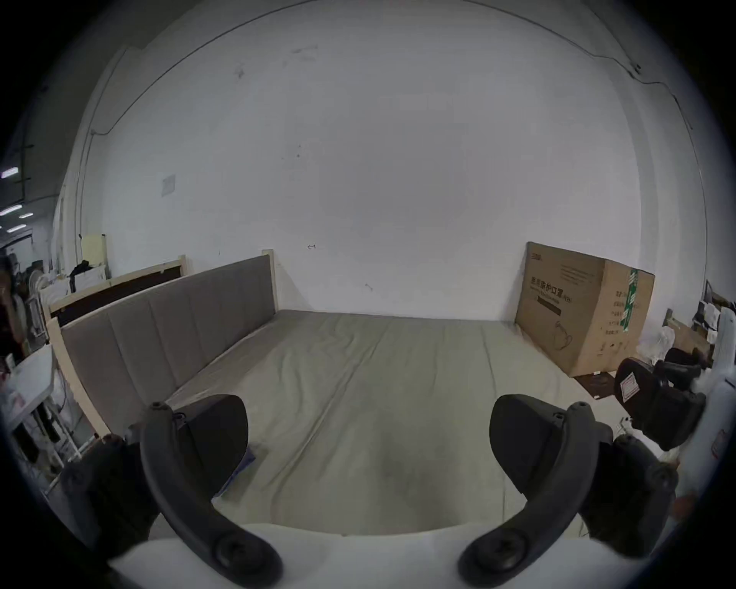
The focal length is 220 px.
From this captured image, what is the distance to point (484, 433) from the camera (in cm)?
45.0

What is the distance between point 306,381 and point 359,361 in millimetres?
219

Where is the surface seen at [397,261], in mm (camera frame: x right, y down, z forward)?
(157, -184, 1164)

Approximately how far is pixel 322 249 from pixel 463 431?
108.2 cm

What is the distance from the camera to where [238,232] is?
1.219m

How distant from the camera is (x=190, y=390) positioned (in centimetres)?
53.4

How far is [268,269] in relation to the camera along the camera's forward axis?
1.164 metres

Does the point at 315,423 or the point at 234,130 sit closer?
the point at 315,423

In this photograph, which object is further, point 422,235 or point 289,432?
point 422,235

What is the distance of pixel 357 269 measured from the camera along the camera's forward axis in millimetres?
1204

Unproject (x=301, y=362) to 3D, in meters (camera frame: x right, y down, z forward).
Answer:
(-0.254, 0.252, 0.776)

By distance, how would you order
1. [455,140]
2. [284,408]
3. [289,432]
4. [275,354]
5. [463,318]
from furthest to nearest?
[463,318] > [455,140] > [275,354] > [284,408] > [289,432]

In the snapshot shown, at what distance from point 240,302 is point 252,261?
227 millimetres

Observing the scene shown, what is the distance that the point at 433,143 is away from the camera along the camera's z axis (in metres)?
0.940

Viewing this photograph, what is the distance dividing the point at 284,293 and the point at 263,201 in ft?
1.933

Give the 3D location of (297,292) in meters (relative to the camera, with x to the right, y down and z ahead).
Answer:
(-0.431, -0.022, 1.286)

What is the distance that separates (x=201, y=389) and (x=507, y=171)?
1.715 m

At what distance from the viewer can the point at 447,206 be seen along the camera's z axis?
1.041m

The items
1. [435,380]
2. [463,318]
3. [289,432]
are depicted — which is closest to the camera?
[289,432]

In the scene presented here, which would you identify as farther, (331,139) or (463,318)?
(463,318)

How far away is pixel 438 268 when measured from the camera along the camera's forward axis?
1147 mm

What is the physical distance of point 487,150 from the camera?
35.45 inches

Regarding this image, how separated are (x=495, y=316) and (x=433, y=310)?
15.85 inches
